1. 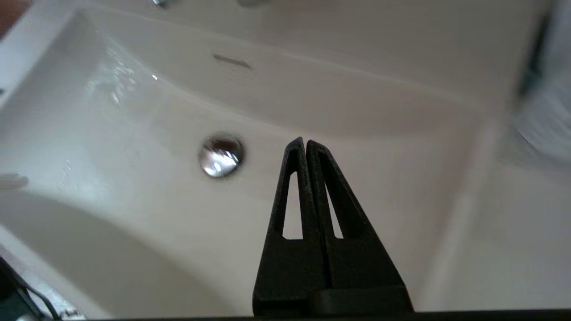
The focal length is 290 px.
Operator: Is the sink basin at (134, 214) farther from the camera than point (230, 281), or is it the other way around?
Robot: The sink basin at (134, 214)
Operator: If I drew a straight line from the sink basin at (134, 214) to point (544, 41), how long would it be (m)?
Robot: 0.485 meters
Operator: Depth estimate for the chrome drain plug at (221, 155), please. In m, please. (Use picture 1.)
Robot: 0.403 meters
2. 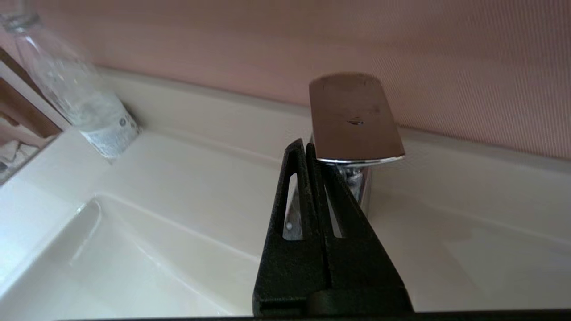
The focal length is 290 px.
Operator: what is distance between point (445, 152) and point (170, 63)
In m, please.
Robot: 0.261 meters
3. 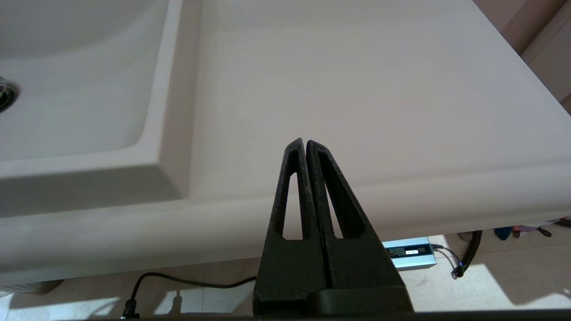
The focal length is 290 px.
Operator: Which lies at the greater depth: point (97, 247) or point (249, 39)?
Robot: Point (249, 39)
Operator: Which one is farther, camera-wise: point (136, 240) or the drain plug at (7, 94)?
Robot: The drain plug at (7, 94)
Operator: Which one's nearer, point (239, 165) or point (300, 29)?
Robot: Point (239, 165)
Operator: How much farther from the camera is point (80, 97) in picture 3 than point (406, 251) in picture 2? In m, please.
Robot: 0.130 meters
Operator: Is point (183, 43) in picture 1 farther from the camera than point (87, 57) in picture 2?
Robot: Yes
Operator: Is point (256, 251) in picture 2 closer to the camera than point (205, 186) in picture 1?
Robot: Yes
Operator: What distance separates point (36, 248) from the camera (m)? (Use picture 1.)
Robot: 0.322 meters
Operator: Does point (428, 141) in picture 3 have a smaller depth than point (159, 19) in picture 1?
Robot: Yes
